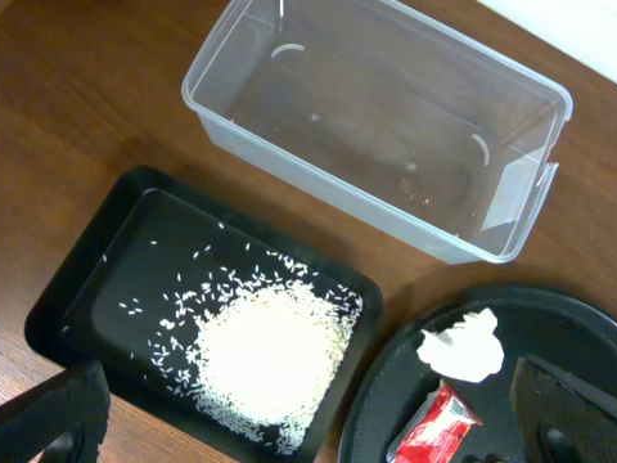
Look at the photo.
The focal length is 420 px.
From the wrist camera's view, if the gripper slides left, is it moving away from or toward the white tissue? Answer: away from
If a pan meant to centre the white tissue went the right way but far too far, which edge of the view would the white tissue drift toward, right or left? Answer: left
